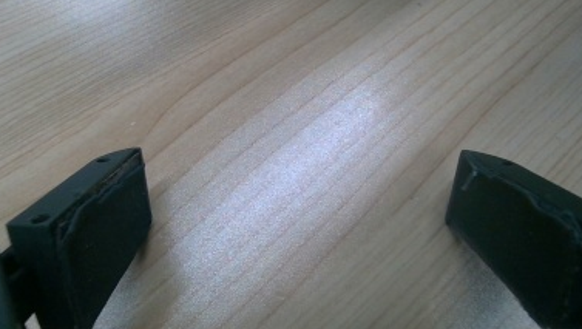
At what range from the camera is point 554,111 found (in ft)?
0.403

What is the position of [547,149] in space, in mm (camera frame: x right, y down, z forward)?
(87, -5, 116)

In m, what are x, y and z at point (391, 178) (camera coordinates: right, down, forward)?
(0.032, 0.004, 0.108)

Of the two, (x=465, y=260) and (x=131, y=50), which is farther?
(x=131, y=50)

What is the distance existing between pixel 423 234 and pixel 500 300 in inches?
1.04

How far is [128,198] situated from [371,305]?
0.227 ft

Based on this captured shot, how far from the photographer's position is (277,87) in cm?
12.0

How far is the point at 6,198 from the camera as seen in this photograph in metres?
0.097

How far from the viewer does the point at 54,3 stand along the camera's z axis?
0.429ft

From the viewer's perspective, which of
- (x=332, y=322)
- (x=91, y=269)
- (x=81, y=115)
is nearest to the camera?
(x=91, y=269)

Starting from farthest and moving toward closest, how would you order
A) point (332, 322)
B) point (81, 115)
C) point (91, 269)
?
point (81, 115), point (332, 322), point (91, 269)

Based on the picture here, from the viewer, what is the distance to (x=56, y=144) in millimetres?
106

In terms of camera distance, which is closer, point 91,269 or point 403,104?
point 91,269

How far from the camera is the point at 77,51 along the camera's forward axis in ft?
0.399

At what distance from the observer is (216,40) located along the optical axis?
0.418 ft

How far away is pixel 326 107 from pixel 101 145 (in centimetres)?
7.6

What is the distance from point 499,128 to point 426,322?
71 mm

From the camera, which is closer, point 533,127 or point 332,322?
point 332,322

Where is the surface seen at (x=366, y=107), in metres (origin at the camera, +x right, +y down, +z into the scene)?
(0.026, -0.020, 0.119)

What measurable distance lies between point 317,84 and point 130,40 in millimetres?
73

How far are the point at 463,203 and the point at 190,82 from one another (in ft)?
0.308

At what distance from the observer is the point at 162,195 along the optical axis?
101 millimetres

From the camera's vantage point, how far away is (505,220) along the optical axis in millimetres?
68
